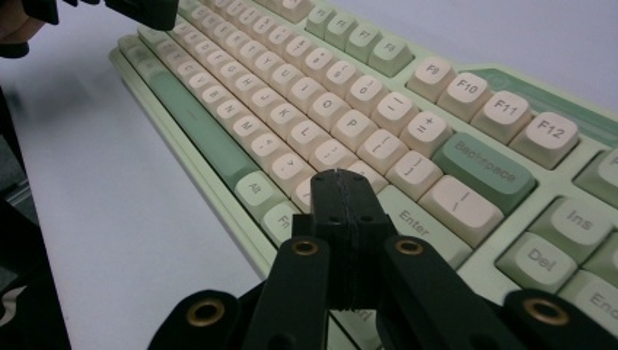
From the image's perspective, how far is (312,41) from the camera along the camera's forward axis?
0.653 ft

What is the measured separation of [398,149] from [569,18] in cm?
17.1

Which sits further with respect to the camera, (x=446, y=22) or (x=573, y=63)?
(x=446, y=22)

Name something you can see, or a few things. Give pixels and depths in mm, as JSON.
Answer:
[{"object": "enter key", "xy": [416, 216], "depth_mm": 125}]

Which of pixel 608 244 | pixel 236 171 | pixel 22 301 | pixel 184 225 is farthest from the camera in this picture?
pixel 22 301

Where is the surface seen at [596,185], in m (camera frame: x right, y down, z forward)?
(0.105, 0.004, 0.115)

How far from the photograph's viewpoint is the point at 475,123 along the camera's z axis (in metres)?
0.141

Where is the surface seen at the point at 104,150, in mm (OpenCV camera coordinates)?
(-147, -17, 227)

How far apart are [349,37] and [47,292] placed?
1.076 feet

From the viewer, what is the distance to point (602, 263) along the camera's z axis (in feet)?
0.337

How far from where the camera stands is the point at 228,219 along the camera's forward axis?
0.151 m

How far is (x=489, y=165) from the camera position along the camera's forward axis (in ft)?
0.411

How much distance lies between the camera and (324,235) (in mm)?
73

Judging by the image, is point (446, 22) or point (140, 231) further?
point (446, 22)

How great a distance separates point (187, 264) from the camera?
16.6 cm

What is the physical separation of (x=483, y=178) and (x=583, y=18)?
0.556ft

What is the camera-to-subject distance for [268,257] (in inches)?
5.32

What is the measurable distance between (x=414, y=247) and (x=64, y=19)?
46.4 centimetres
